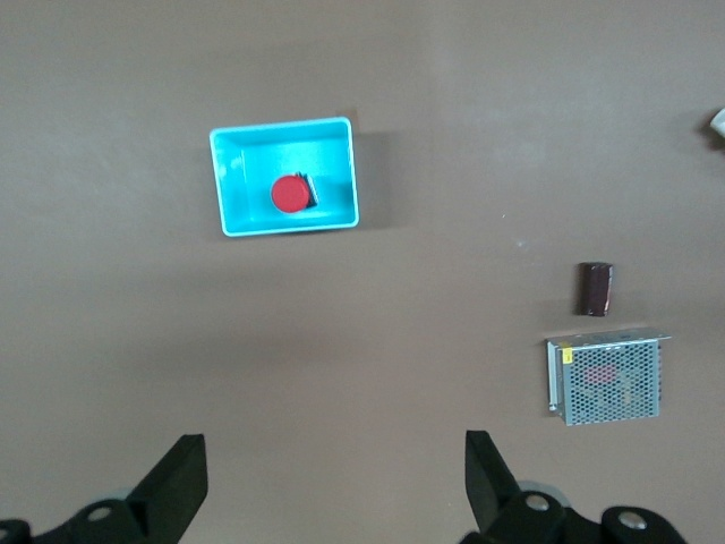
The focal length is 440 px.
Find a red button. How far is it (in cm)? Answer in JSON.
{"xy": [290, 189], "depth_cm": 44.3}
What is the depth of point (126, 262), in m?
0.543
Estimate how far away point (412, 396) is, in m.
0.561
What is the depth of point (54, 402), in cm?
58.2
